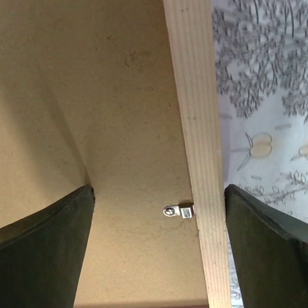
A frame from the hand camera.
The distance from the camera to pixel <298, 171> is 15 centimetres.
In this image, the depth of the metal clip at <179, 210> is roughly 16 centimetres.
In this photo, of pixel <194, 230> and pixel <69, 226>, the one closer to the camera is pixel <69, 226>.
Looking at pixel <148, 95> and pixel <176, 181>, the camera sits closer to pixel <148, 95>.
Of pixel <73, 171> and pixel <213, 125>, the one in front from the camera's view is pixel <213, 125>.
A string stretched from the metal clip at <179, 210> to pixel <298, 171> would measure 7 centimetres.
